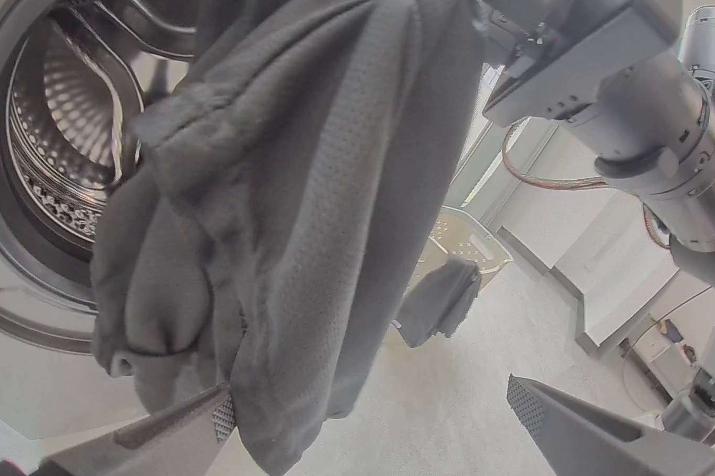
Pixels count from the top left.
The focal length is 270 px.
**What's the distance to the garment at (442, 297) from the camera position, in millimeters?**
About 600 millimeters.

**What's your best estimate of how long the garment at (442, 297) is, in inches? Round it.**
About 10 inches.

